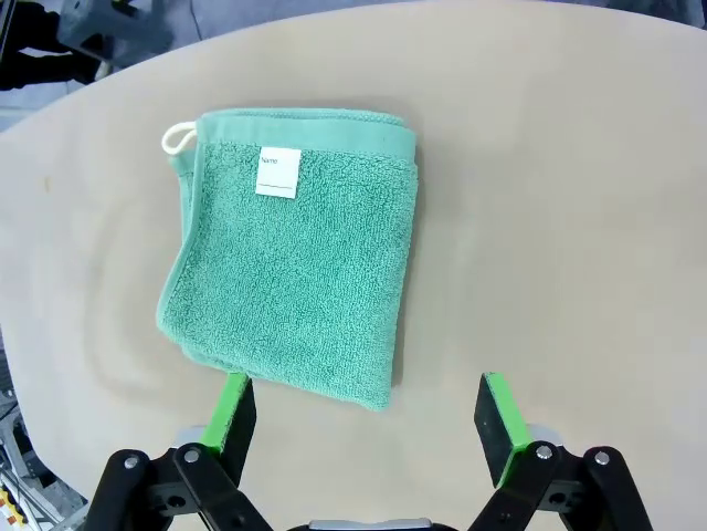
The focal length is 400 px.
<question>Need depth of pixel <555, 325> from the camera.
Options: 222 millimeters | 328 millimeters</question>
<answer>222 millimeters</answer>
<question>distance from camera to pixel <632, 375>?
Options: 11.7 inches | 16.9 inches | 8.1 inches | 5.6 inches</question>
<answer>8.1 inches</answer>
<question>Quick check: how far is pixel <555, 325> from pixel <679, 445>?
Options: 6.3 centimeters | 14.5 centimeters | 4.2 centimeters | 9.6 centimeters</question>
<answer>14.5 centimeters</answer>
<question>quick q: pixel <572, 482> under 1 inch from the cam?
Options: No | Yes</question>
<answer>No</answer>
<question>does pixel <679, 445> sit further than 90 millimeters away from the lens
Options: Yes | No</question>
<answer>Yes</answer>
